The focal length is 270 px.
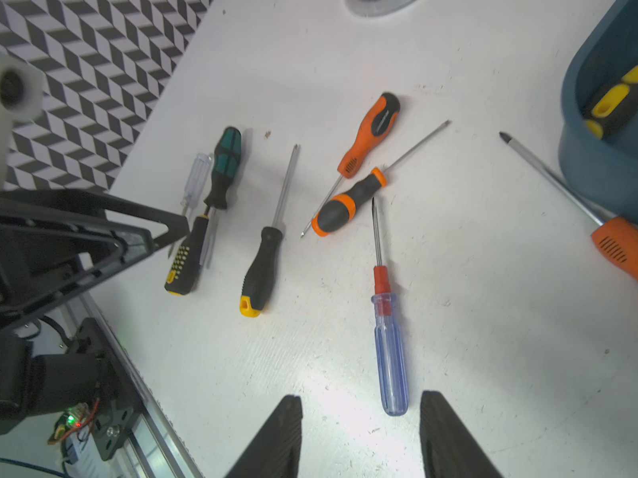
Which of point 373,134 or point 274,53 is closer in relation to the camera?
point 373,134

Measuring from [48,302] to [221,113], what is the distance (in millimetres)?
324

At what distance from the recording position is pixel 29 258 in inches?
6.14

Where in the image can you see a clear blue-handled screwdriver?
(392, 357)

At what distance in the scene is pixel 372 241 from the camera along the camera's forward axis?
0.234 metres

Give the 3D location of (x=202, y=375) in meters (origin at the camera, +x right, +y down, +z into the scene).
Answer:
(-0.121, 0.134, 0.287)

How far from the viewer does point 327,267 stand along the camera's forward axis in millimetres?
247

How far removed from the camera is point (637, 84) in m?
0.153

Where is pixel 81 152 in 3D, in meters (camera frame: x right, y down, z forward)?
(-0.410, -0.139, 0.503)

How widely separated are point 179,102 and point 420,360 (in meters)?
0.527

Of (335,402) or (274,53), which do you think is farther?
(274,53)

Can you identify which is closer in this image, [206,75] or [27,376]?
[27,376]

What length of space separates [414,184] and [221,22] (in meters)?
0.487

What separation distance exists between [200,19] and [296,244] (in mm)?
538

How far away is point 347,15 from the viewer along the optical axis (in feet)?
1.122

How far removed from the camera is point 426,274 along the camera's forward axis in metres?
0.202

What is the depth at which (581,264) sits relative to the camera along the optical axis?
6.20 inches

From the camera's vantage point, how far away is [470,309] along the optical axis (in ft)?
0.590
